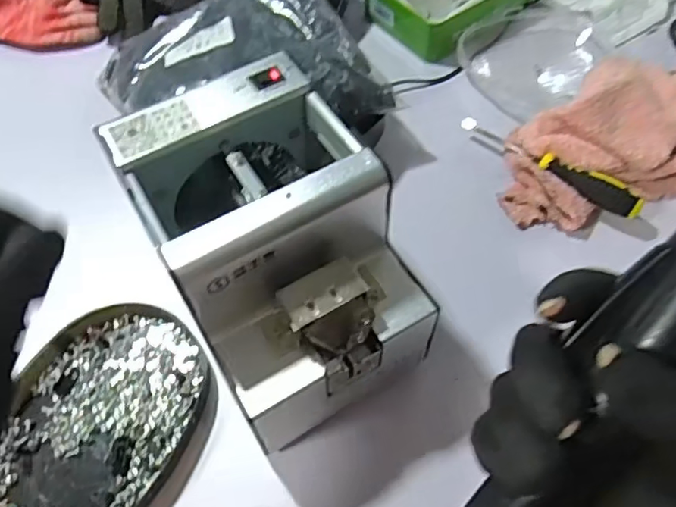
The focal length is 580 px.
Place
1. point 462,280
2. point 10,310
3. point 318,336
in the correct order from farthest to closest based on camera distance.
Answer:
point 462,280
point 318,336
point 10,310

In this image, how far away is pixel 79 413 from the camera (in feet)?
1.25

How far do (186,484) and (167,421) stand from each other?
0.04 m

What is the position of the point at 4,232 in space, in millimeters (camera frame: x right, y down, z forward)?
(-132, -8, 229)

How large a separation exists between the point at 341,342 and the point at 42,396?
0.22 meters

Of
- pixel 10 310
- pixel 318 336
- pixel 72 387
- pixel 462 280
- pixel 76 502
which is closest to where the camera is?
pixel 10 310

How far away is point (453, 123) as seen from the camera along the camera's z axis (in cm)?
51.2

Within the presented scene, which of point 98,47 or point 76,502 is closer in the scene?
point 76,502

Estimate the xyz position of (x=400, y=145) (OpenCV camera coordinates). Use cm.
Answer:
(5.4, -9.3, 50.1)

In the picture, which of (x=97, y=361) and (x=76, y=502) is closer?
(x=76, y=502)

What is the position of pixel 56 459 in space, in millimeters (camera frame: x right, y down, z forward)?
(-179, 131, 368)

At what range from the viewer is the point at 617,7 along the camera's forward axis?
0.57 m

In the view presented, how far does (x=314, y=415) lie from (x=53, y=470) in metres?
0.17

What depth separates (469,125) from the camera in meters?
0.50

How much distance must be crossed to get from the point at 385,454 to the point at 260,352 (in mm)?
125

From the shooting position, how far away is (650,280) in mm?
204

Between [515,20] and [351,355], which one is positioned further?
[515,20]

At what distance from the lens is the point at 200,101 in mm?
335

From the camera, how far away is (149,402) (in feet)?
1.27

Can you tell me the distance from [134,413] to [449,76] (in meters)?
0.40

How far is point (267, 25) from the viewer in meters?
0.47

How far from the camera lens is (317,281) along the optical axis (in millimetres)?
319

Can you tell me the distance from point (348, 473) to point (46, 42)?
502mm
